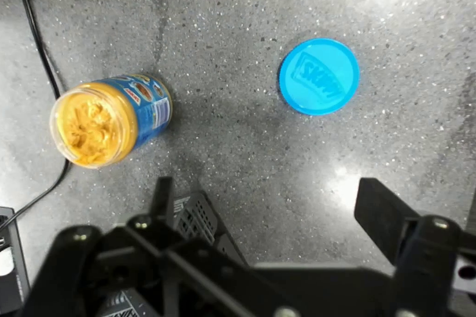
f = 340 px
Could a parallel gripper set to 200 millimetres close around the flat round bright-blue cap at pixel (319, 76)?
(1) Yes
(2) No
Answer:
1
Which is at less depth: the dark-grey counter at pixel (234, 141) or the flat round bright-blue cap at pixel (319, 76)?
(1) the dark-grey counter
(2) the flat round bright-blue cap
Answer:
2
